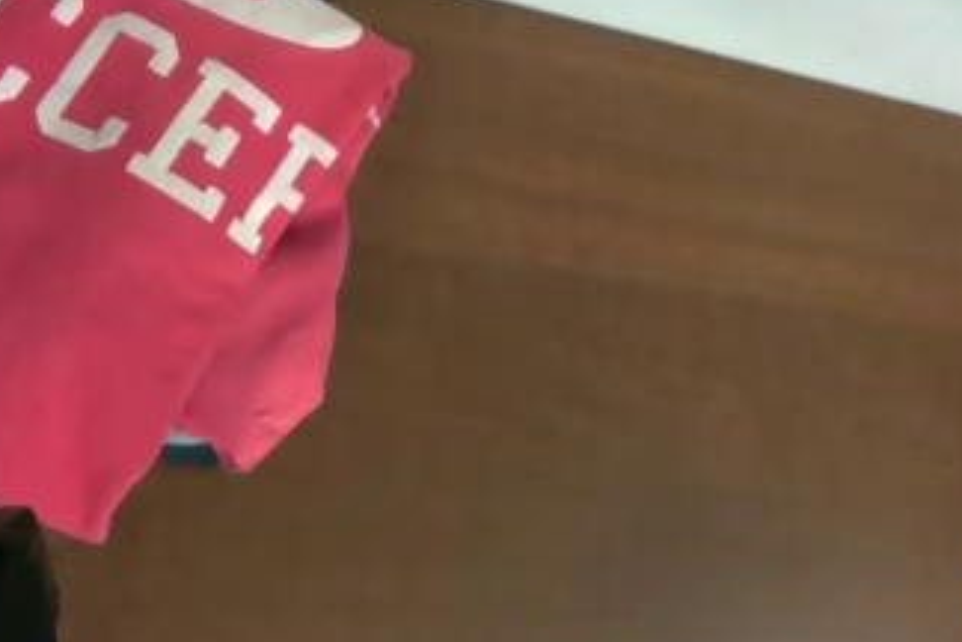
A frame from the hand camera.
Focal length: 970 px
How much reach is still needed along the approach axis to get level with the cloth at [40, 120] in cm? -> 22.5 cm
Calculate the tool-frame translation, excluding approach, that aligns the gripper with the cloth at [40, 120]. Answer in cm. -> left by 16.0 cm; down by 3.9 cm
